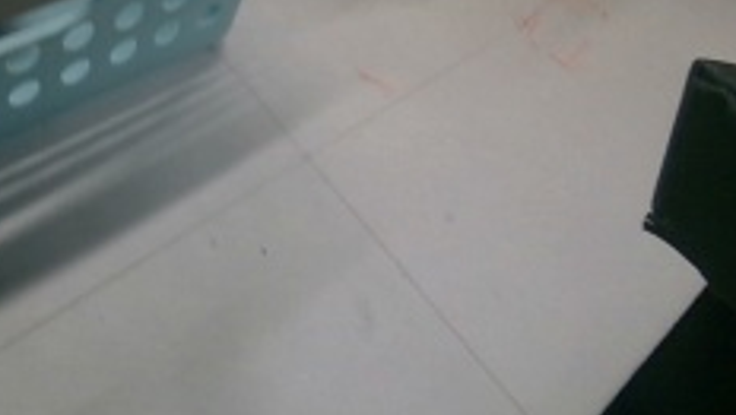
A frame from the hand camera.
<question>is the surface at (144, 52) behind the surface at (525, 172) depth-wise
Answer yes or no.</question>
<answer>no</answer>
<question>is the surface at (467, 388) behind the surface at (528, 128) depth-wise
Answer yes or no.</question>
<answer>no</answer>
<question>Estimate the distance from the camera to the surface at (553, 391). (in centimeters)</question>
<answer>It's 20.9 centimetres away.</answer>
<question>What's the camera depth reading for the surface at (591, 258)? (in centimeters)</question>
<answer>Roughly 23.5 centimetres from the viewpoint.</answer>
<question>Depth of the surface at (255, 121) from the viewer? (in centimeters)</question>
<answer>21.2 centimetres from the camera.</answer>
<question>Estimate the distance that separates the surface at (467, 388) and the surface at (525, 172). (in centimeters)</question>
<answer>About 7.9 centimetres, straight-line.</answer>
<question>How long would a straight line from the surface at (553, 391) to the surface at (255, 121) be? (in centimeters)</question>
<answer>It comes to 11.7 centimetres.</answer>
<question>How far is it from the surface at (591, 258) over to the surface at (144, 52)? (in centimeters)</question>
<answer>About 15.5 centimetres apart.</answer>
